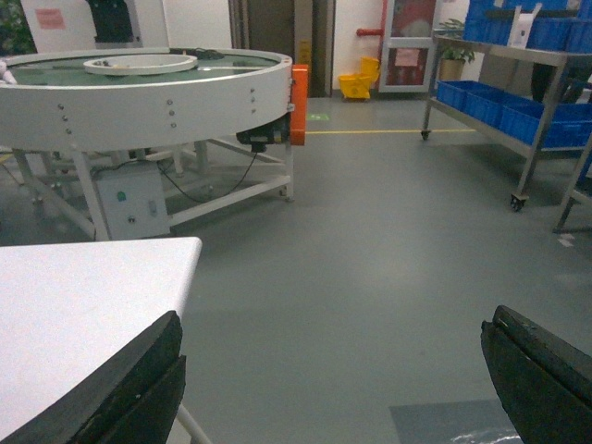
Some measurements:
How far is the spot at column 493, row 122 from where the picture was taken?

approximately 2.56 m

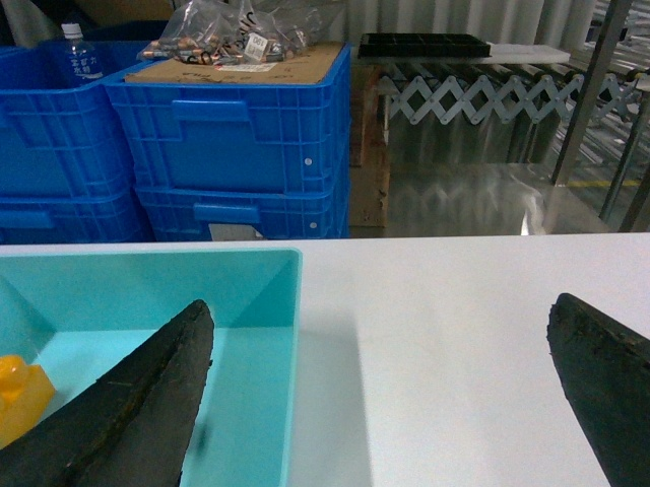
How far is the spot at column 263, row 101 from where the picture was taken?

approximately 0.54 m

